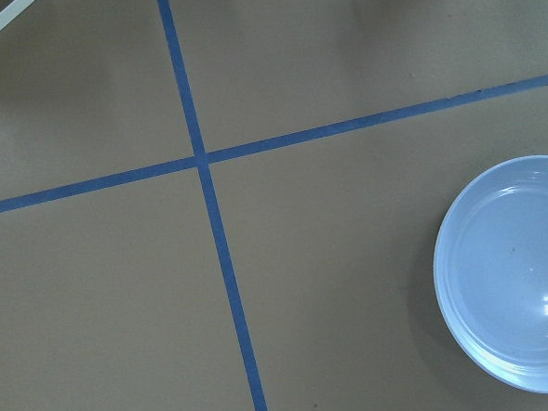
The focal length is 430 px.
pixel (215, 385) camera distance: 35.9 centimetres
dist pixel (86, 186) to pixel (215, 385): 20.0 centimetres
pixel (462, 113) distance from lens: 39.7 centimetres
